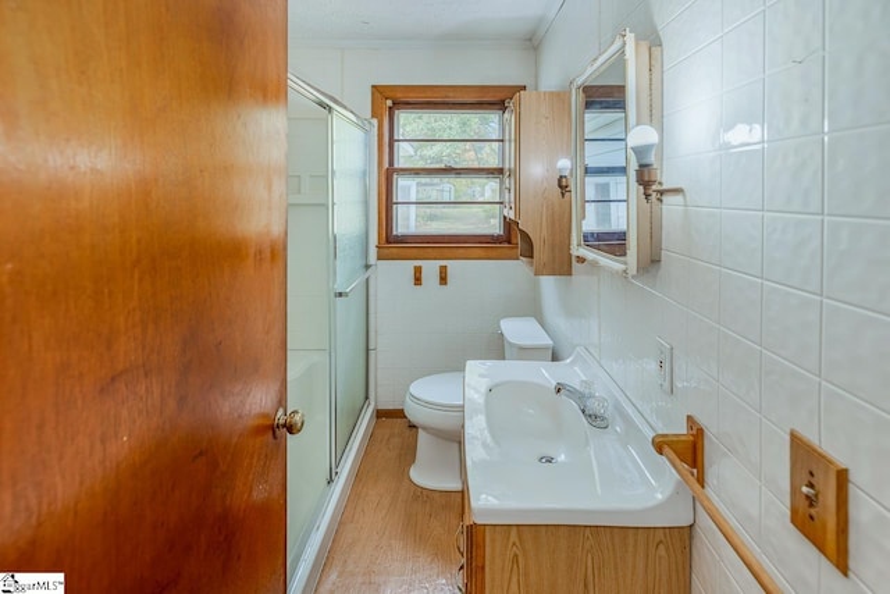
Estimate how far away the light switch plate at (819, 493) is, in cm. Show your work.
Opposite edges: (791, 430), (846, 576)
Real size ≈ 20.6 cm
Size in the image = √((846 - 791)² + (576 - 430)²) = 156 px
Focal length ≈ 570 px
Distance = focal length · real size / size in the image = 570 · 20.6 / 156 = 75.3 cm
